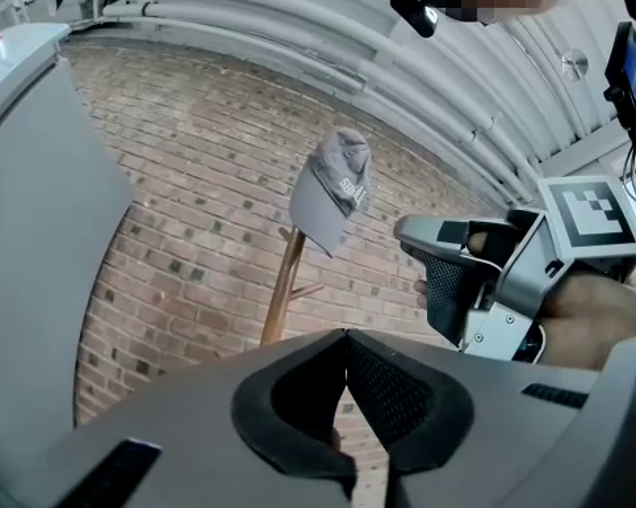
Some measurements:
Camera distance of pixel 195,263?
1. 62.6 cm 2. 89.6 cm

1.

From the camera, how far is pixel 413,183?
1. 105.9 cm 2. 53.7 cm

1.

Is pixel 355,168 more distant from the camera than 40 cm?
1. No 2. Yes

1.

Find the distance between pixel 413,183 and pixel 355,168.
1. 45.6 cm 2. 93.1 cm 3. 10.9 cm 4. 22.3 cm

2.

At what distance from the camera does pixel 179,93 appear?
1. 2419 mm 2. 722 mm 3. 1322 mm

2.

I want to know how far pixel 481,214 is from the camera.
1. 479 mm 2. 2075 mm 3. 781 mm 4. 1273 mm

4.

